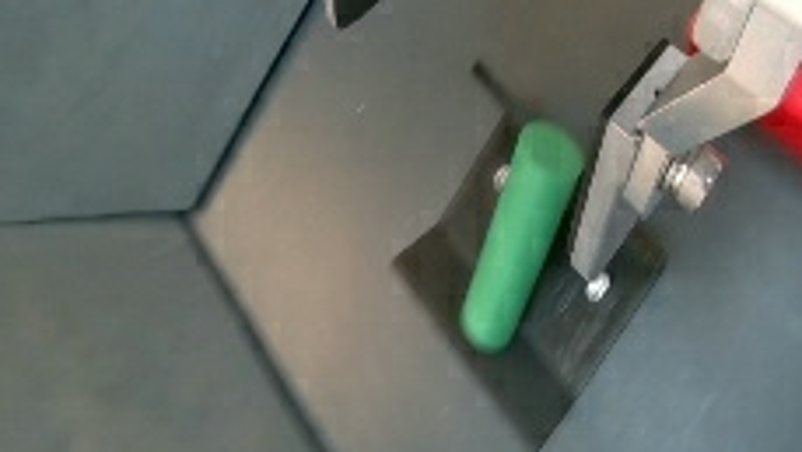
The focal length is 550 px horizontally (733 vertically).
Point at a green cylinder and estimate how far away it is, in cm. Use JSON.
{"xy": [548, 166], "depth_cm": 25.5}
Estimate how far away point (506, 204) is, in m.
0.275
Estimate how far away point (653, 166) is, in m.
0.094
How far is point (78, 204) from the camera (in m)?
0.432
